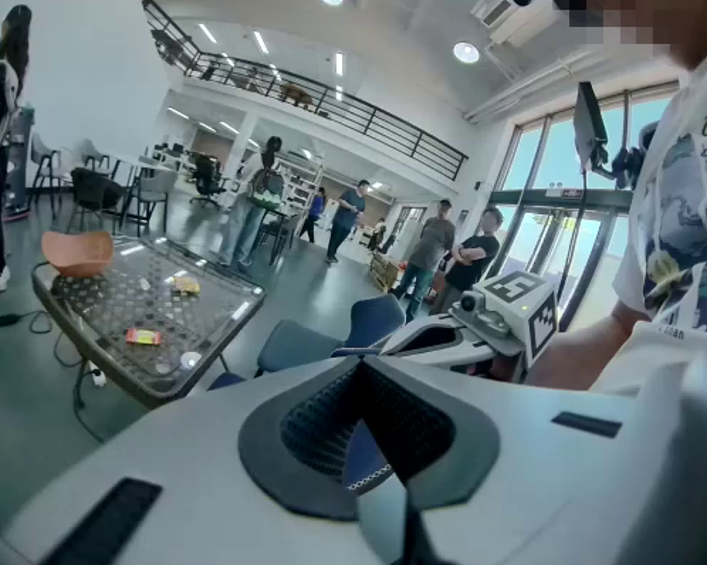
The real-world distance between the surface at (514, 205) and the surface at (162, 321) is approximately 455 cm.
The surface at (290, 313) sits 220 cm from the camera.
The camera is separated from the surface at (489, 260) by 226 cm.
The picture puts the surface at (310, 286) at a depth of 298 cm.
